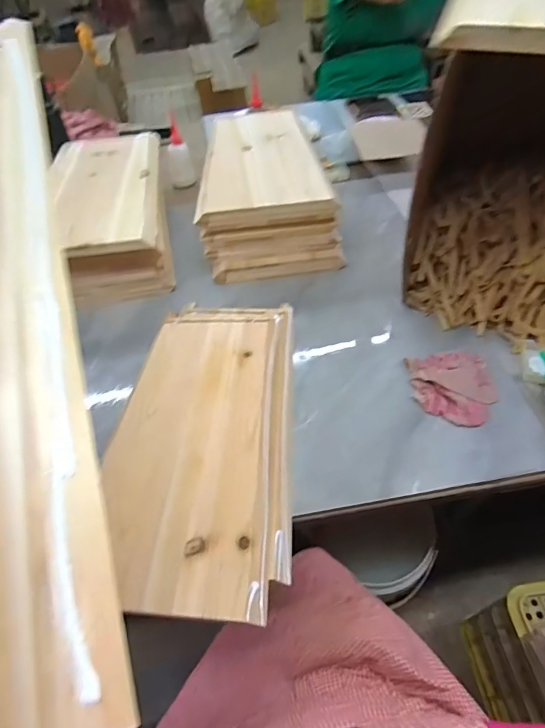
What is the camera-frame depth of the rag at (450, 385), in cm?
62.6
